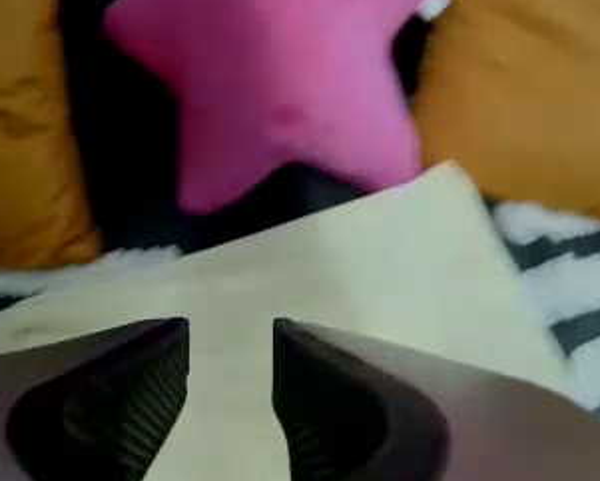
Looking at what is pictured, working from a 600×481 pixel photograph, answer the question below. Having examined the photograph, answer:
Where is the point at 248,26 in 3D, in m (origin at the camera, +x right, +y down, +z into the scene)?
(-0.032, -0.156, 0.185)

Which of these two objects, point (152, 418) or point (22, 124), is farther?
point (22, 124)

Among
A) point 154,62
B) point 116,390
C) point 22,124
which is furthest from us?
point 154,62

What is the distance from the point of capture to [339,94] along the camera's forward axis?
0.701ft

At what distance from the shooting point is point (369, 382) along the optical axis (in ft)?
0.260

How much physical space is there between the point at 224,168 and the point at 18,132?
194 mm

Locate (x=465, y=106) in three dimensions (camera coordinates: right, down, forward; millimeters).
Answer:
(155, -112, 251)

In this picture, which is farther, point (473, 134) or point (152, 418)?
point (473, 134)

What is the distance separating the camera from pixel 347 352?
0.097 meters

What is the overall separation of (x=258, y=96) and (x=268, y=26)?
0.175 feet

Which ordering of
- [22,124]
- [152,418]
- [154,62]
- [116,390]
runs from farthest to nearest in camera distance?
1. [154,62]
2. [22,124]
3. [152,418]
4. [116,390]

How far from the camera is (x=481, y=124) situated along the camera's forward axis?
24.9 centimetres

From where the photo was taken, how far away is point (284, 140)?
232 millimetres

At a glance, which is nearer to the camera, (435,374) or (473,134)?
(435,374)

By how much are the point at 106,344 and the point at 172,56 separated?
24.5cm

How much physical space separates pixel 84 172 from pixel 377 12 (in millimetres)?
341

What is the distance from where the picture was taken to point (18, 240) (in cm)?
20.9

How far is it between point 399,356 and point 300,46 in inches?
7.90

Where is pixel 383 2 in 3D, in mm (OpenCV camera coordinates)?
(78, -183, 199)

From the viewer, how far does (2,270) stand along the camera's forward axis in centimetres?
22.2

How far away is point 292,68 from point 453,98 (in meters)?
0.159

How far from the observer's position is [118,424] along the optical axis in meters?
0.075

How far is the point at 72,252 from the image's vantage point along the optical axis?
0.796 ft
